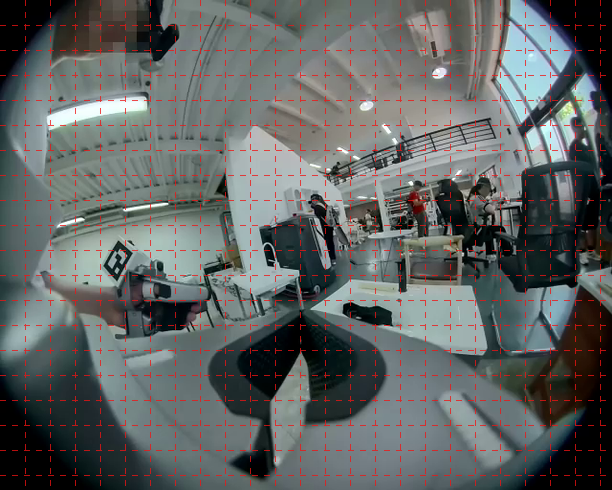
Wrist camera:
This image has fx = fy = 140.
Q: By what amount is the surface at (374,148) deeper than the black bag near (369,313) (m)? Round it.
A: About 4.9m
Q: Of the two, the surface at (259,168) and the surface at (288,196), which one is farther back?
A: The surface at (288,196)
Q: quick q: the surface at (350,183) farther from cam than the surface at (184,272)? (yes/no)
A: Yes
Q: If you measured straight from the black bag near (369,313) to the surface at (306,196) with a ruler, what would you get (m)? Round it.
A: About 3.5m
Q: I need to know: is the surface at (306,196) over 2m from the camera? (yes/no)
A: Yes
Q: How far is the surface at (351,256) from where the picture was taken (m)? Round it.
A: About 3.5m
